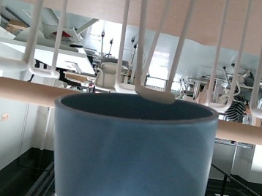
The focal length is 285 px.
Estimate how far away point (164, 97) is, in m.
0.147
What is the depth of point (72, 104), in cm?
13.6
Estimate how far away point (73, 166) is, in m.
0.108
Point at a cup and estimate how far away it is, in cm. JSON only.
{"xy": [131, 182], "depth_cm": 10.1}
